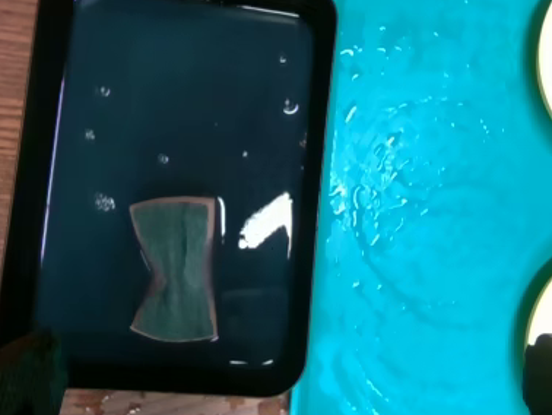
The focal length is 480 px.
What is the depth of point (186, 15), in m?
0.33
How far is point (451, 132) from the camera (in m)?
0.36
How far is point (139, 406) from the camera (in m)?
0.32
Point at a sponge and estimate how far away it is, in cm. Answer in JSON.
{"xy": [174, 271], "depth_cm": 30.4}
